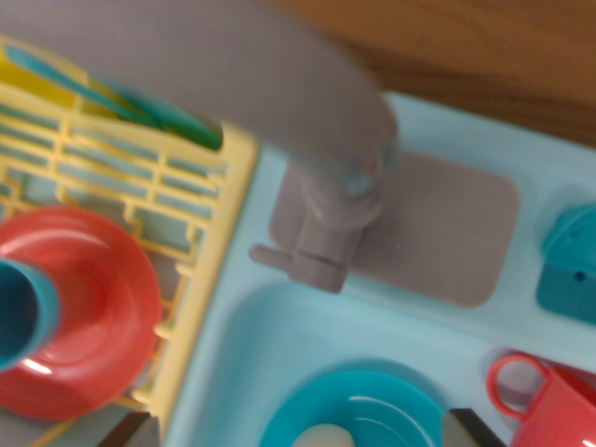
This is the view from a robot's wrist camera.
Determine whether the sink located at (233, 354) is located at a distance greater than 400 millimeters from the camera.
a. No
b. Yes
a
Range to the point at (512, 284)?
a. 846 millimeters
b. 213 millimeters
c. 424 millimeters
b
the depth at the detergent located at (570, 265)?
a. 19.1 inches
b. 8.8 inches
b
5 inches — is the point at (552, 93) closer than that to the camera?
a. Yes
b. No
b
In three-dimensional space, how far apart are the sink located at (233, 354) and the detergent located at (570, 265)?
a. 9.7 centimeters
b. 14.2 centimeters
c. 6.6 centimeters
b
